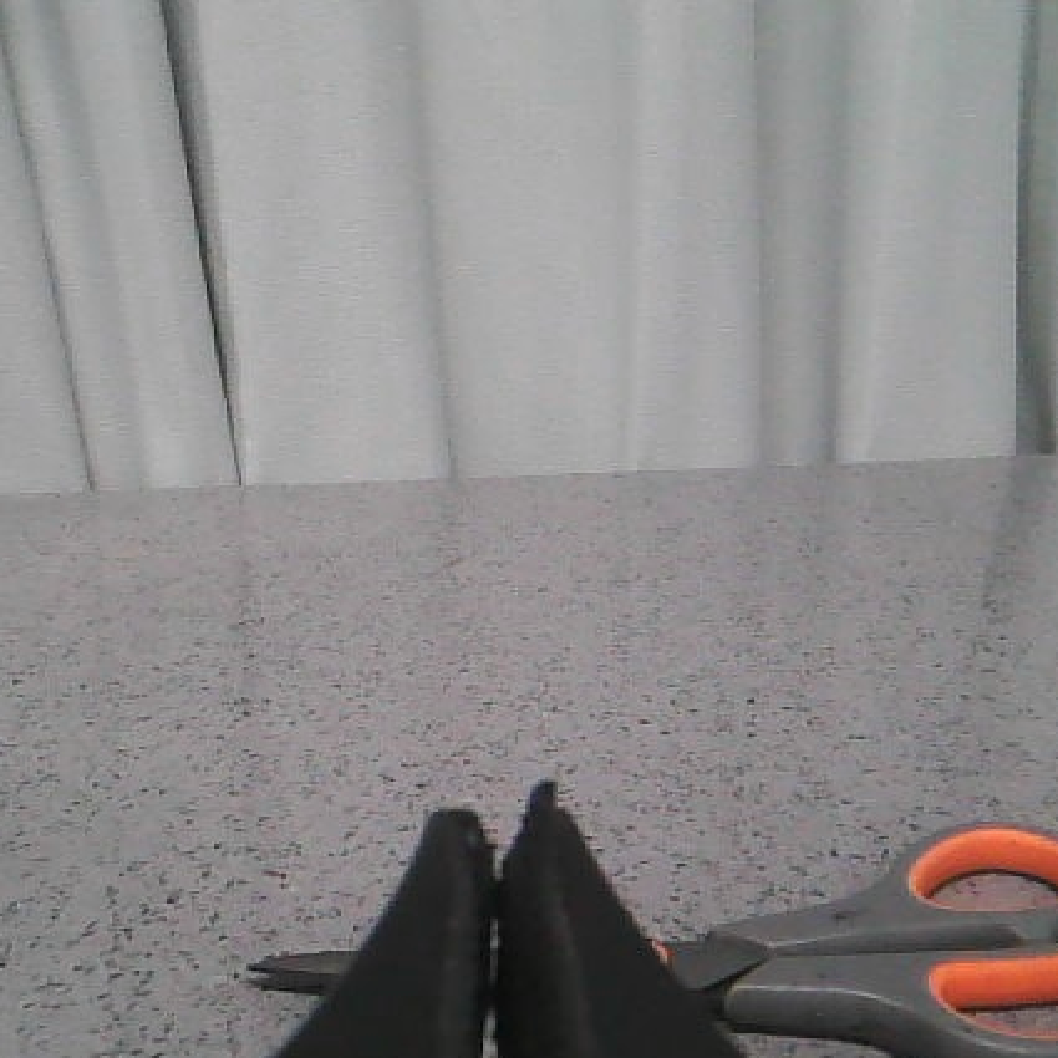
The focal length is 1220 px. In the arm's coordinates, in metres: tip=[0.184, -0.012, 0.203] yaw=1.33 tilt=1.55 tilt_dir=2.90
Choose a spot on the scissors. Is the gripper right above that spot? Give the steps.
Scissors: pixel (892, 969)
Going straight down, the gripper lands: below the picture
Gap right in the picture ~ 0.077 m
Gap up in the picture ~ 0.098 m
Picture right, in the arm's axes = (cos(yaw), sin(yaw)) = (cos(1.33), sin(1.33)) = (0.238, 0.971)
Picture up, in the arm's axes = (-sin(yaw), cos(yaw)) = (-0.971, 0.238)
Move = gap right * picture right + gap up * picture up = 0.077 * (0.238, 0.971) + 0.098 * (-0.971, 0.238) = (-0.077, 0.098) m
Goal = tip + move = (0.184, -0.012) + (-0.077, 0.098) = (0.107, 0.086) m
Distance to move = sqrt((-0.077)**2 + 0.098**2) = 0.125 m
Lined up (within 0.02 m)? 0.125 >= 0.02, so no
